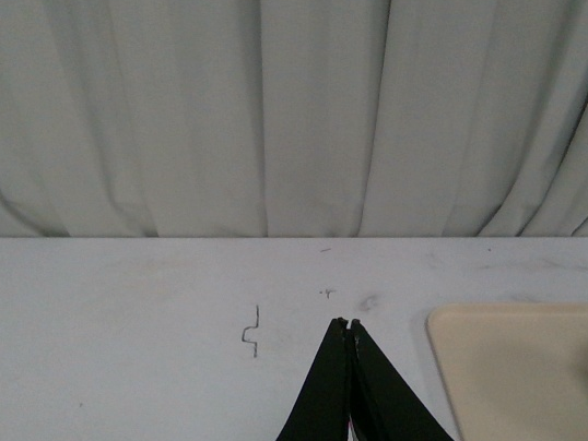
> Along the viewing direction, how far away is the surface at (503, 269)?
52.8 cm.
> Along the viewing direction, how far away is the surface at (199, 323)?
45.0 cm.
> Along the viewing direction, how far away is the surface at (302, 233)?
57.9 cm.
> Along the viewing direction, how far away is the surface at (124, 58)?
42.4 cm.
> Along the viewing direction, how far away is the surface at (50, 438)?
33.9 cm.
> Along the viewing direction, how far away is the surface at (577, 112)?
47.7 cm.
